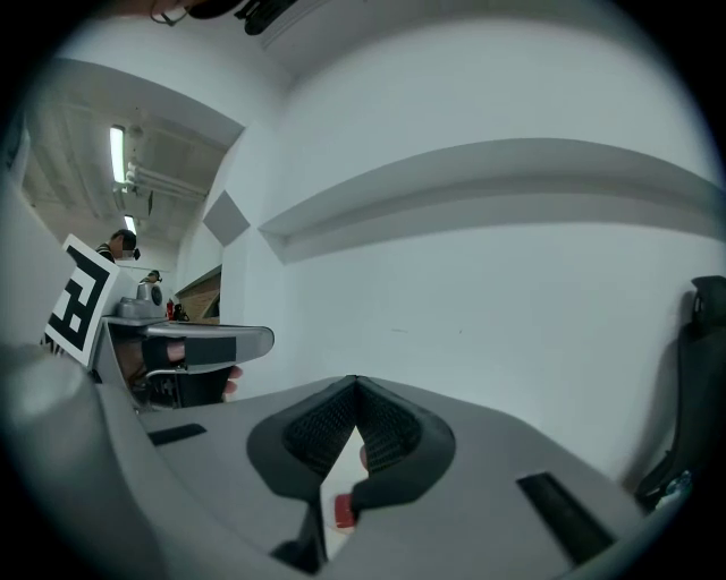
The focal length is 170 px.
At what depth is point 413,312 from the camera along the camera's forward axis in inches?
19.00

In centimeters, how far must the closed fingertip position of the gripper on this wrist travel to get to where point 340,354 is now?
52.7

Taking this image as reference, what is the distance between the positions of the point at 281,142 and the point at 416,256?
0.912 meters

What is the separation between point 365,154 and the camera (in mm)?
409

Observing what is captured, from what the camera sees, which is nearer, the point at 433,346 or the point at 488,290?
the point at 488,290

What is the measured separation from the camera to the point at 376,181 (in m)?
0.447

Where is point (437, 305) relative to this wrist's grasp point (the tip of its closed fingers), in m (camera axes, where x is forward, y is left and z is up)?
(0.344, -0.213, 0.015)

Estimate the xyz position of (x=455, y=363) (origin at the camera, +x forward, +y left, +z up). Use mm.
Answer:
(413, -252, -194)

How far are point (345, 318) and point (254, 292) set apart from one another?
0.424 m

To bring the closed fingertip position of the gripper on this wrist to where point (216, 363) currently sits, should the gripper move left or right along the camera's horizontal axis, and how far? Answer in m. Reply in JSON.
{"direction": "left", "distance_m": 0.101}

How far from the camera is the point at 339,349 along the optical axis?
0.604m

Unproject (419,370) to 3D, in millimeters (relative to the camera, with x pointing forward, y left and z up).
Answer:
(461, -165, -231)

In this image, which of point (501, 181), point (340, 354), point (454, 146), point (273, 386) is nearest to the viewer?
point (454, 146)

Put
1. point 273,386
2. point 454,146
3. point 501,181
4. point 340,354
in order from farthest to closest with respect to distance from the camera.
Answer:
point 273,386 > point 340,354 > point 501,181 > point 454,146

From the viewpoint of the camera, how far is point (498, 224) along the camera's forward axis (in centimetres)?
37.4

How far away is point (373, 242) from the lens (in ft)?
1.834

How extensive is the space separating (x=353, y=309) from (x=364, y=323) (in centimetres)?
6.2

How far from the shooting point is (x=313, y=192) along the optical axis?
50.0cm

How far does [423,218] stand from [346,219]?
11.35 inches

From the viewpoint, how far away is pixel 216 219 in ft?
2.279

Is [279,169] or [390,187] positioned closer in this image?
[390,187]

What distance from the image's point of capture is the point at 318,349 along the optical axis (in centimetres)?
65.6

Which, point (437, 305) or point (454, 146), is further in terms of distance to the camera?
point (437, 305)

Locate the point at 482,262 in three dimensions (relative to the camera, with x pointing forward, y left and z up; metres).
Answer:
(0.395, -0.316, 0.078)

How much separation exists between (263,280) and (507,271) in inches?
35.03

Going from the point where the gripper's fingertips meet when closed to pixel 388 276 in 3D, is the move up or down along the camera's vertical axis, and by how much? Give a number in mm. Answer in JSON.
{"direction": "up", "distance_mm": 99}

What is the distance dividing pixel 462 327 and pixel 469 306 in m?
0.060
